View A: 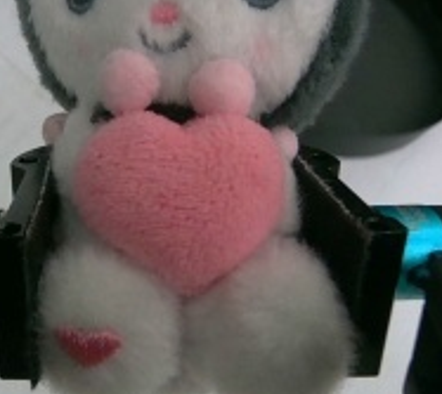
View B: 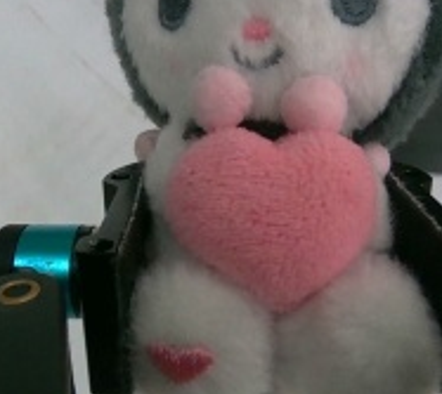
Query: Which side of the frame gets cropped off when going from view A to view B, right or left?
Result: right
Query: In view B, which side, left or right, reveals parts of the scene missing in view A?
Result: left
